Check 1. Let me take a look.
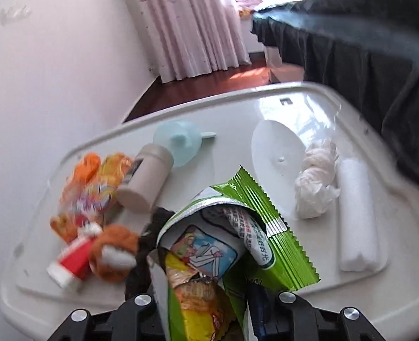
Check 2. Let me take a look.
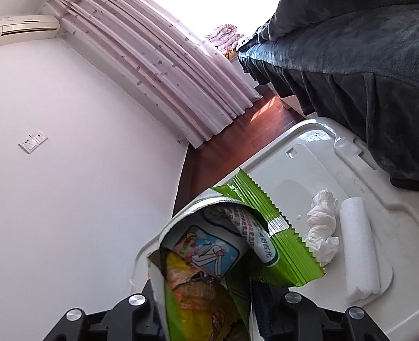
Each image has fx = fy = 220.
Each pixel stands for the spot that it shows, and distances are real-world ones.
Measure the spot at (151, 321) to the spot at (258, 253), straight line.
~5.0 centimetres

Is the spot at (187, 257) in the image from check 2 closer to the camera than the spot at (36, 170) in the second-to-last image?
Yes

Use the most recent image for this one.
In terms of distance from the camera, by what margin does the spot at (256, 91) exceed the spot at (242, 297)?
~186.1 centimetres

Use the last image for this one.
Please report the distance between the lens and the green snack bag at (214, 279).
~8.0 centimetres

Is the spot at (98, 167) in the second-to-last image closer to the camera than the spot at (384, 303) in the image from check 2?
No

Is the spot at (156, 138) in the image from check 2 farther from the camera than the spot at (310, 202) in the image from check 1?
Yes

